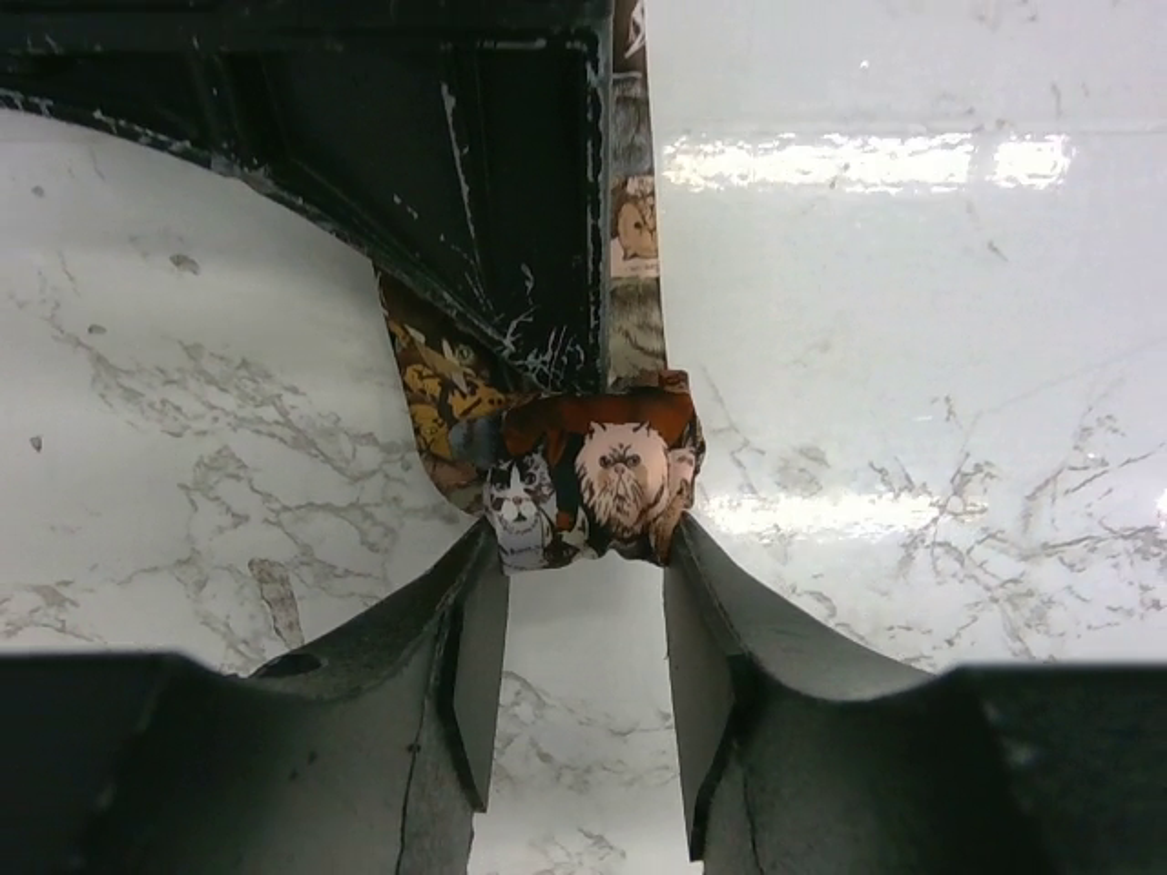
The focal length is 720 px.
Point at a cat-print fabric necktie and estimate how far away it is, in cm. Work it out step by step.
Position in the image: (589, 473)
Endpoints: (483, 506), (702, 458)
Size in pixels = √((702 - 483)² + (506 - 458)²) = 224 px
Physical size ≈ 4.3 cm
Depth = focal length × physical size / size in pixels = 720 × 4.3 / 224 = 13.8 cm
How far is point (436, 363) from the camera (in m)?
0.161
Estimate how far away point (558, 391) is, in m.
0.154
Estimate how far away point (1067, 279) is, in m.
0.166
